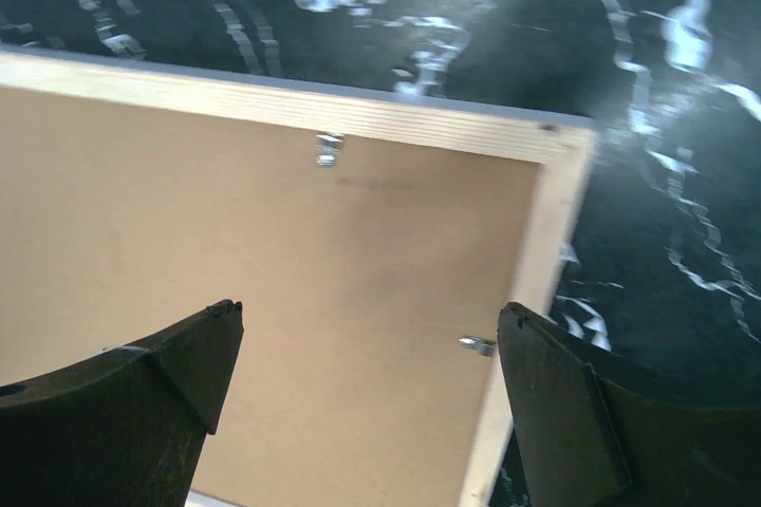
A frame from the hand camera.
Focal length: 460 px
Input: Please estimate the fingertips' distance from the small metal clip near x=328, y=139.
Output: 0.088 meters
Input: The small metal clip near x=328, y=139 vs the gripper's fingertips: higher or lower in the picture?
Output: higher
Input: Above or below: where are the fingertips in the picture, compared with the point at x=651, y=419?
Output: above
